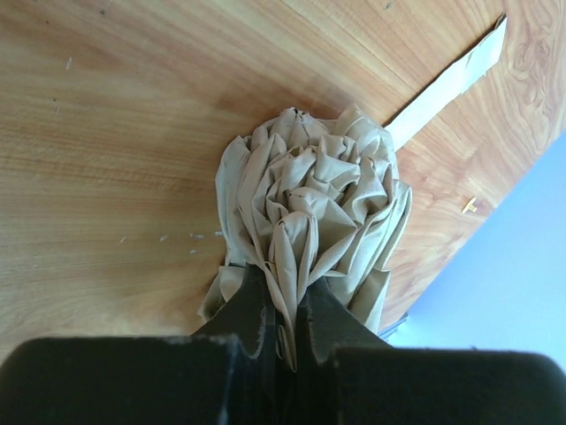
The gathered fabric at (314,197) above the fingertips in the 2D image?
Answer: Yes.
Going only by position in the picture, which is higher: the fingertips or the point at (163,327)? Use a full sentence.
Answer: The fingertips are higher in the picture.
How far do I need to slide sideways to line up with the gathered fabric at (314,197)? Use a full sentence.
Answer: To be in line with the gathered fabric, the fingertips should slide 0.8 cm to the right.
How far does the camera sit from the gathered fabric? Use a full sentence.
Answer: The gathered fabric has a depth from the camera of 10.8 cm.
